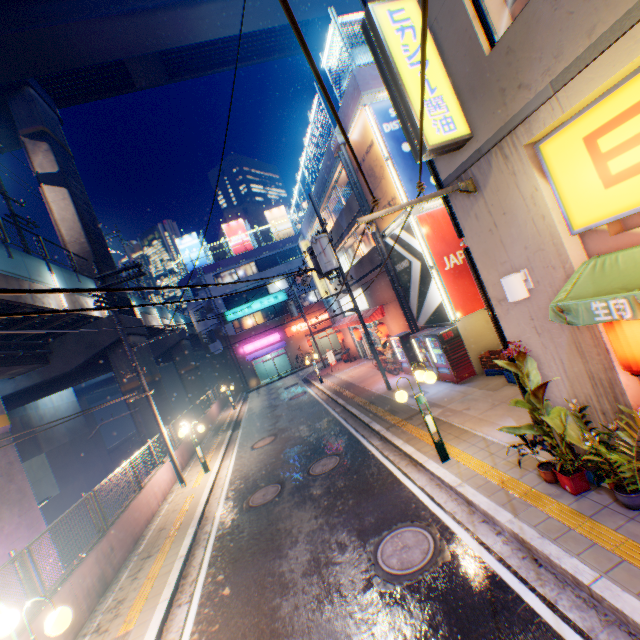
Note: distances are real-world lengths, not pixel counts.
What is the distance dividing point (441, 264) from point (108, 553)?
13729mm

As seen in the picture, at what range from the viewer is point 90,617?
704cm

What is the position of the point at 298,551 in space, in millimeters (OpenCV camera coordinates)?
(-460, 4948, 6840)

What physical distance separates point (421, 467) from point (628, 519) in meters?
4.09

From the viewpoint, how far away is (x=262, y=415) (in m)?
21.8

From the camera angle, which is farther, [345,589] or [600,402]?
[345,589]

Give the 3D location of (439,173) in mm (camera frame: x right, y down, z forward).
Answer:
(2346, -2876, 6281)

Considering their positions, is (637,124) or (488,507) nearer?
(637,124)

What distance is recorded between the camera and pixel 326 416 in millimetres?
15641

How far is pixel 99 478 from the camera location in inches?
1075

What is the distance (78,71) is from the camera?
21.6 metres

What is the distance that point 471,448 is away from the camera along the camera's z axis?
7645 millimetres

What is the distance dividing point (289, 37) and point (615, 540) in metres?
33.7

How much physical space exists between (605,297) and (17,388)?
25.2m

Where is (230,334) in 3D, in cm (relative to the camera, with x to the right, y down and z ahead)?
(-1076, 174, 3847)

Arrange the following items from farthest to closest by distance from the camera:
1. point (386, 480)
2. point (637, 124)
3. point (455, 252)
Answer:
point (455, 252) > point (386, 480) > point (637, 124)

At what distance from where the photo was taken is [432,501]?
6.70m

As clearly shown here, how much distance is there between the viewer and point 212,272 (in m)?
38.7

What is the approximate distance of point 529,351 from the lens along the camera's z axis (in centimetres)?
536

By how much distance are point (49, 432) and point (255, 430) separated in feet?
57.1

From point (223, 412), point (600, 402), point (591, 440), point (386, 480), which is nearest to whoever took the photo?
point (591, 440)

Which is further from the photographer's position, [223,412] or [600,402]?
[223,412]

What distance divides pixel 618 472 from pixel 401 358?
39.3ft
